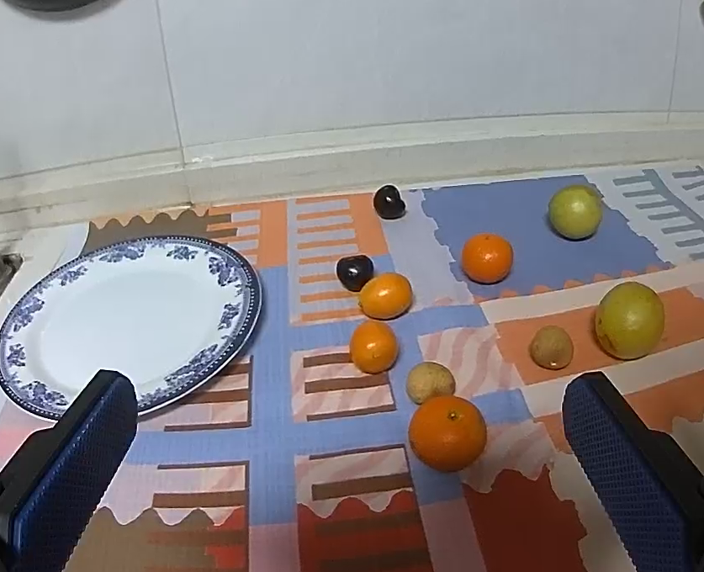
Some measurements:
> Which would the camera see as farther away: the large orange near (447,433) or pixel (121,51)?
pixel (121,51)
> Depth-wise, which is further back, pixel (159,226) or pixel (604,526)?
pixel (159,226)
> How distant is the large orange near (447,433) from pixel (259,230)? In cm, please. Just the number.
29.0
